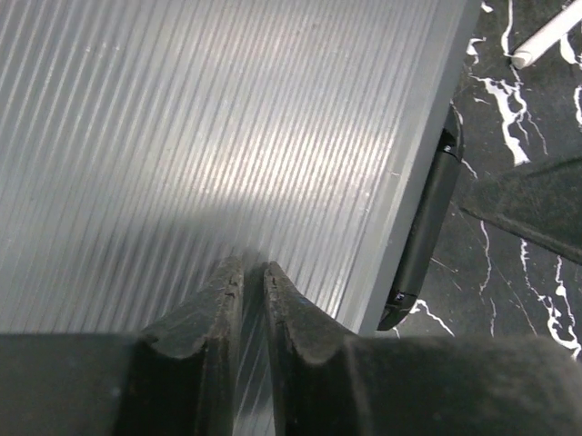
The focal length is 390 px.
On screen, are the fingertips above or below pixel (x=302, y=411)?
above
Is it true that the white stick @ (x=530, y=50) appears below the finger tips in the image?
no
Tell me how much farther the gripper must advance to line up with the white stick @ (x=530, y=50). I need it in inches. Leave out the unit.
6.7
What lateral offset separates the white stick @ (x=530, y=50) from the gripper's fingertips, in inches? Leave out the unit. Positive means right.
7.2
